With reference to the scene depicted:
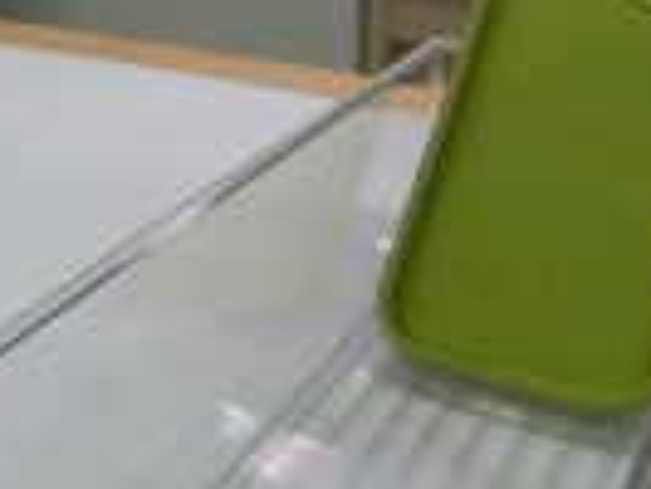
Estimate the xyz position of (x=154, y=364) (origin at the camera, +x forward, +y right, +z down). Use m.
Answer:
(0.216, -0.035, 0.024)

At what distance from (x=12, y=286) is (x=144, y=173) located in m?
0.098

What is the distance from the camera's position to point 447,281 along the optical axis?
0.291 metres

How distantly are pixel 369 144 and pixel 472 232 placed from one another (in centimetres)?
3.7

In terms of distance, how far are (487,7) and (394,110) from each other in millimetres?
41

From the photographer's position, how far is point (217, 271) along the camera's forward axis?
0.763ft

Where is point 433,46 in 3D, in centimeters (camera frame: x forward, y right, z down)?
(32.1, 3.1, -5.9)

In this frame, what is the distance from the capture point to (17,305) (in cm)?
31.8

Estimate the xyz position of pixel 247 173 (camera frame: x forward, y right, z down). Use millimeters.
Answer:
(234, -18, -16)

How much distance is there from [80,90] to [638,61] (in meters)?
0.285

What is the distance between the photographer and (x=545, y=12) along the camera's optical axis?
0.310 m

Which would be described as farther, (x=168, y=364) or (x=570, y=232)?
(x=570, y=232)

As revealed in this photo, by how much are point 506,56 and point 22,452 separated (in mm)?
186

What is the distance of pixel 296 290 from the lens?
27.2 cm

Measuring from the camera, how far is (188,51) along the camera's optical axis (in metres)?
0.626

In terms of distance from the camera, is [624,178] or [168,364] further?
[624,178]

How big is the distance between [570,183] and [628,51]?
4.2cm

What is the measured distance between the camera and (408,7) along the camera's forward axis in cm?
158.0

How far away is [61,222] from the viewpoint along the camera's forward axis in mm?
372

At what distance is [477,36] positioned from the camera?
1.021ft
